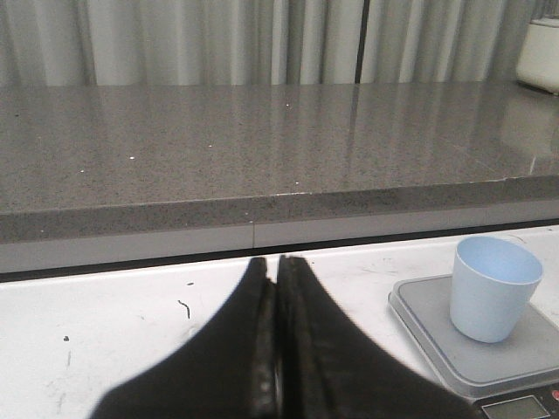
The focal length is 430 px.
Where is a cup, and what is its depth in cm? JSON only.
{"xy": [493, 289], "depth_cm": 37.8}
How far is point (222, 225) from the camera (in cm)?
56.9
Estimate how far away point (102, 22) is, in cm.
101.7
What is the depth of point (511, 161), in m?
0.697
